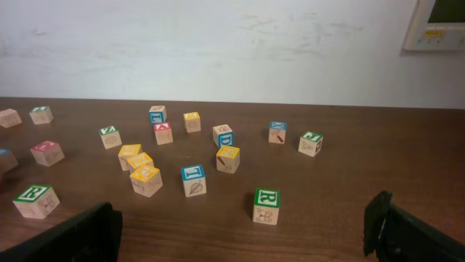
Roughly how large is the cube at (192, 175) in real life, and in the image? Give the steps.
Real size ~ 4.1 cm
Endpoints: (191, 165), (196, 194)
Size in the image = sqrt((196 - 191)**2 + (194 - 165)**2) = 29 px
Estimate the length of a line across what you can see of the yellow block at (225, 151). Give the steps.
Real size ~ 3.2 cm
Endpoints: (218, 150), (238, 153)
Size in the image = sqrt((238 - 218)**2 + (153 - 150)**2) = 20 px
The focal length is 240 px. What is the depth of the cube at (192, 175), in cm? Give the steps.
Depth = focal length * real size / size in the image = 240 * 4.1 / 29 = 33.9 cm
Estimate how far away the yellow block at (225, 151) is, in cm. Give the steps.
Depth = focal length * real size / size in the image = 240 * 3.2 / 20 = 38.4 cm
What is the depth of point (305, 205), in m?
0.32
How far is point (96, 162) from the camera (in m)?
0.41
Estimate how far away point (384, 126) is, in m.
0.52
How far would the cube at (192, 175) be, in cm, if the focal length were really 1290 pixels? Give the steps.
Depth = focal length * real size / size in the image = 1290 * 4.1 / 29 = 182.4 cm
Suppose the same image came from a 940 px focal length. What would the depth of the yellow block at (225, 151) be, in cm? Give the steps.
Depth = focal length * real size / size in the image = 940 * 3.2 / 20 = 150.4 cm
